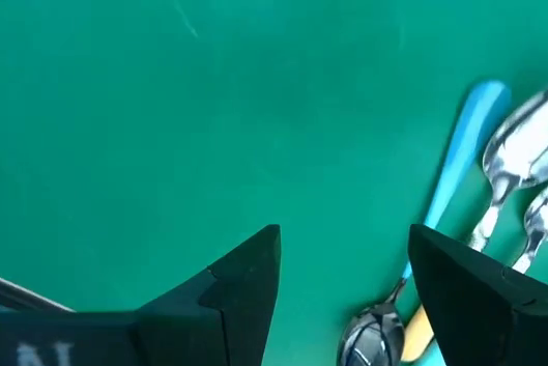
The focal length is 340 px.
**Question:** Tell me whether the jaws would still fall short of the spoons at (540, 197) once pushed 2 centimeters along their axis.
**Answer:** yes

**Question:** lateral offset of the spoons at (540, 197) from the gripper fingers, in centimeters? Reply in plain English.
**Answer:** Roughly 10.1 centimeters to the right.

